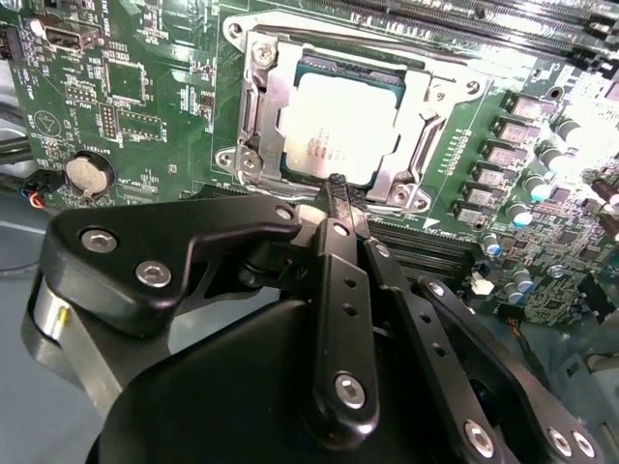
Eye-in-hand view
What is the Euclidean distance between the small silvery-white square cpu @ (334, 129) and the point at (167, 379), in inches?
4.8in

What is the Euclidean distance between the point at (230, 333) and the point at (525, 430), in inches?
2.5in

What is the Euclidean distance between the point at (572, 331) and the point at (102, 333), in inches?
9.7in

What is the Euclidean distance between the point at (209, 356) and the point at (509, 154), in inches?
5.7in

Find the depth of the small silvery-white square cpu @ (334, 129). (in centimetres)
15.7cm

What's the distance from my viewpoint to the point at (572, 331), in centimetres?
22.0cm

